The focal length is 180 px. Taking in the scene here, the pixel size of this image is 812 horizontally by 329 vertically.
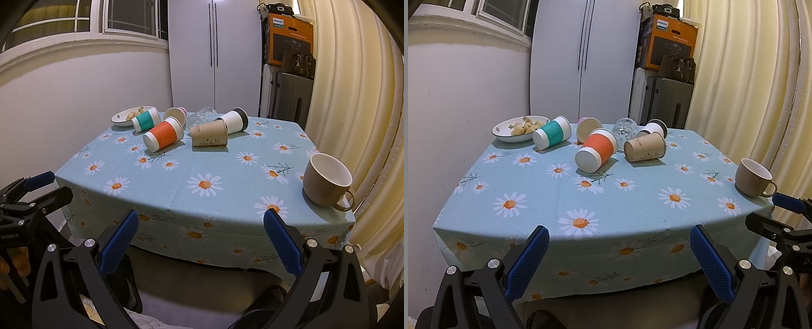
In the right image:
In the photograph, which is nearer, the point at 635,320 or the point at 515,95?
the point at 635,320

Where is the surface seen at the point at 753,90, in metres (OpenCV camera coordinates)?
(0.856, -0.475, 0.740)

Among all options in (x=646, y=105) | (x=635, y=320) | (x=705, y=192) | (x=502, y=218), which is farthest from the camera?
(x=646, y=105)

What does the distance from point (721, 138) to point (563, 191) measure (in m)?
1.24

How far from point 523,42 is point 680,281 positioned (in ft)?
6.21

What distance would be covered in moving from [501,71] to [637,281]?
1306 mm

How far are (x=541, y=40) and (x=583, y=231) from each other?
1.75m

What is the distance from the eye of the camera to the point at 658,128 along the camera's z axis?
49.8cm

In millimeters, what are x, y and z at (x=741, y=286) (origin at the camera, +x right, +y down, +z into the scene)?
(54, 49, 43)

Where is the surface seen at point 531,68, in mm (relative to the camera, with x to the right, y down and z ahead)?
(-761, -926, 1386)

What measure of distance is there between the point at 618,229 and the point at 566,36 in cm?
171.5

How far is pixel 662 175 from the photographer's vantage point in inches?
15.27

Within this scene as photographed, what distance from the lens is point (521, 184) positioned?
0.32 m

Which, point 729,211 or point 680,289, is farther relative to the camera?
point 680,289

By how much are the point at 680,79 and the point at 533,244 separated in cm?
144.5

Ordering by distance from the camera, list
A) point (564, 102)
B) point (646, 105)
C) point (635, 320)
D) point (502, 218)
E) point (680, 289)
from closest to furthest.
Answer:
point (502, 218), point (635, 320), point (680, 289), point (646, 105), point (564, 102)

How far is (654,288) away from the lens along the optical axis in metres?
0.51

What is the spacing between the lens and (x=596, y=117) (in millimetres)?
1764

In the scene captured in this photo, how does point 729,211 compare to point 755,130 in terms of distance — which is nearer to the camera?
point 729,211

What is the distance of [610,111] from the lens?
1.75 m

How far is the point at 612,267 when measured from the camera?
282mm

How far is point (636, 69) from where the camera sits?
155.2 cm

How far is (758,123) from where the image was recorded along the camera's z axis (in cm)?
74.7
